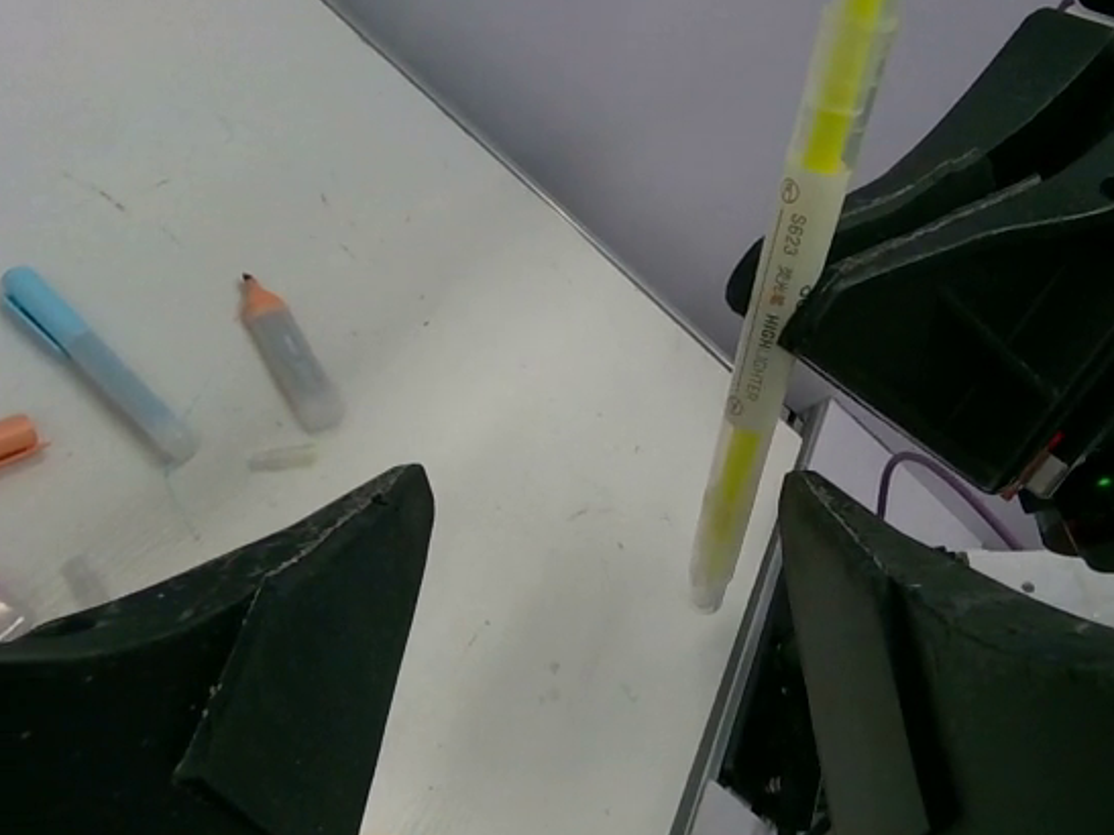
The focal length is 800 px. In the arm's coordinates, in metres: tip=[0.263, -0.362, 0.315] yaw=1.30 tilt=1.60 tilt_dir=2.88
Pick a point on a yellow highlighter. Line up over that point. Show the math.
Yellow highlighter: at (860, 21)
Where the gripper would land: (218, 811)
Offset right in the image ≈ -0.016 m (as if seen from straight overhead; perspective puts the point's pixel right of the landing spot)
Offset up in the image ≈ 0.016 m
Image right, in the arm's axes = (cos(yaw), sin(yaw)) = (cos(1.30), sin(1.30)) = (0.267, 0.964)
Image up, in the arm's axes = (-sin(yaw), cos(yaw)) = (-0.964, 0.267)
Move = offset right × image right + offset up × image up = -0.016 × (0.267, 0.964) + 0.016 × (-0.964, 0.267) = (-0.020, -0.011) m
Target = tip + move = (0.263, -0.362) + (-0.020, -0.011) = (0.243, -0.373) m
Distance to move = √((-0.020)² + (-0.011)²) = 0.023 m
Lined up before the move (within 0.02 m)? 0.023 ≥ 0.02, so no
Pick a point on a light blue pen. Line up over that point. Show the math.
Light blue pen: at (37, 306)
Where the gripper would land: (218, 811)
Offset right in the image ≈ -0.152 m
Offset up in the image ≈ 0.191 m
Image right, in the arm's axes = (cos(yaw), sin(yaw)) = (cos(1.30), sin(1.30)) = (0.267, 0.964)
Image up, in the arm's axes = (-sin(yaw), cos(yaw)) = (-0.964, 0.267)
Move = offset right × image right + offset up × image up = -0.152 × (0.267, 0.964) + 0.191 × (-0.964, 0.267) = (-0.225, -0.096) m
Target = tip + move = (0.263, -0.362) + (-0.225, -0.096) = (0.038, -0.458) m
Distance to move = √((-0.225)² + (-0.096)²) = 0.245 m
Lined up before the move (within 0.02 m)? 0.245 ≥ 0.02, so no
